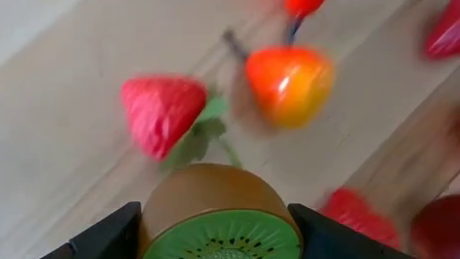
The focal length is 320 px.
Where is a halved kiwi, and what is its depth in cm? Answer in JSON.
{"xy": [220, 239], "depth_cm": 8.6}
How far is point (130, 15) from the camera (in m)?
0.13
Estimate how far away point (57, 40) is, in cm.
12.4
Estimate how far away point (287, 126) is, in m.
0.13
